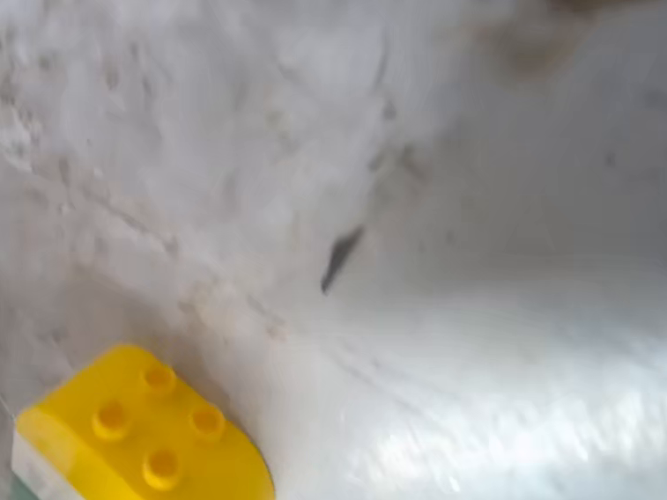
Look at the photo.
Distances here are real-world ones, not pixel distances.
Measure the straight-line distance from the point at [214, 191] to the point at [359, 268]. A rough figure will do.
=> 34 mm
I'd like the distance from the camera to the point at [58, 128]. A rough figure will do.
=> 138 mm
is the camera less than 180 mm away from the point at [359, 268]
Write 1 for yes and 0 for no.
=> 1
What distance separates the point at [576, 61] from the camera? A rough figure will do.
=> 89 mm
